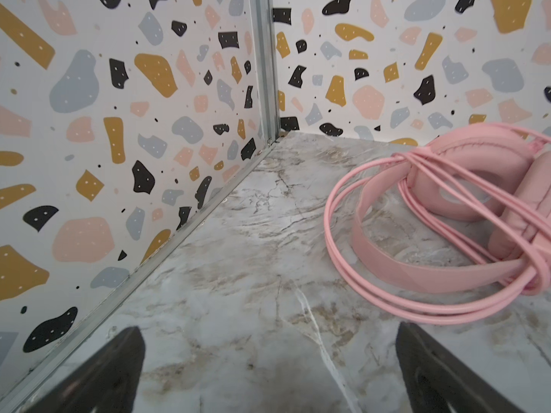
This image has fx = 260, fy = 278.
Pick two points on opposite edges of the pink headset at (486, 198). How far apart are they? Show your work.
Physical size ≈ 15.2 cm
Edge pixels: (460, 128), (522, 293)
Size in pixels = √((522 - 460)² + (293 - 128)²) = 176 px
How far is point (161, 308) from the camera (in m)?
0.24
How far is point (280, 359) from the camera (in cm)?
19.9
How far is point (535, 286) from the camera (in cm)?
19.3
